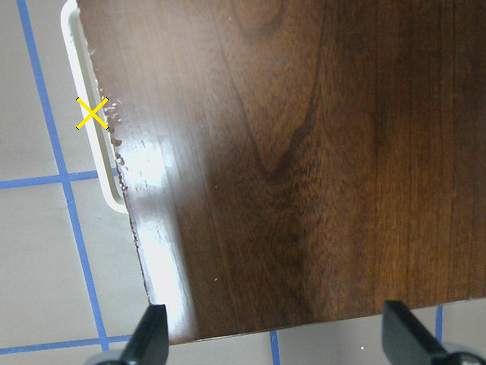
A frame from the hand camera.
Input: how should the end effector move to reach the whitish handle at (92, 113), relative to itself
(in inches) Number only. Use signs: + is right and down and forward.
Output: -5.2, -3.9, 5.0
